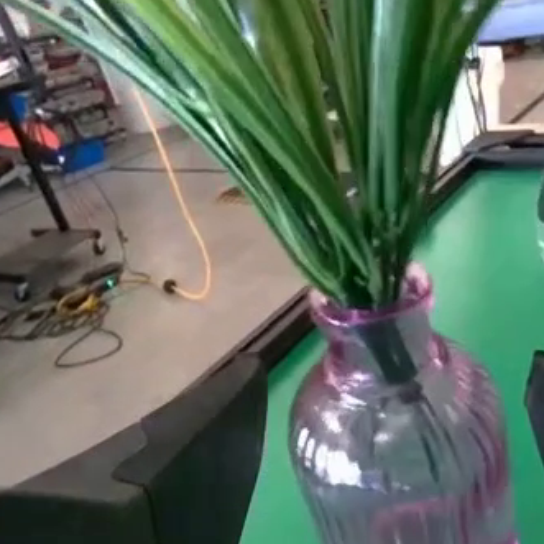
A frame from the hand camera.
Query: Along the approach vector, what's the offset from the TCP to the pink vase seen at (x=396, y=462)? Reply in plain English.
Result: In the gripper's forward direction, the gap from the tips to the pink vase seen at (x=396, y=462) measures 0.4 in.
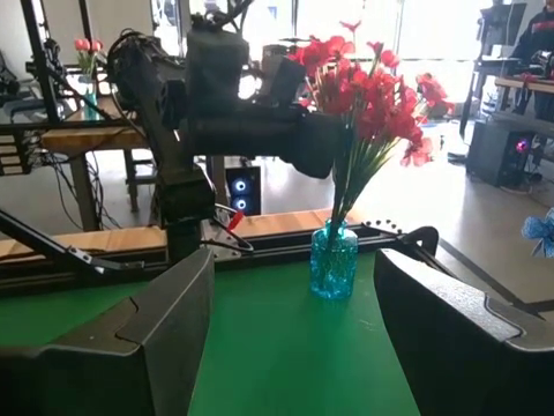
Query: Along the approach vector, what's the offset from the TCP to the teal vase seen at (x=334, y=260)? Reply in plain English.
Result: In the gripper's forward direction, the gap from the tips to the teal vase seen at (x=334, y=260) measures 13.6 in.
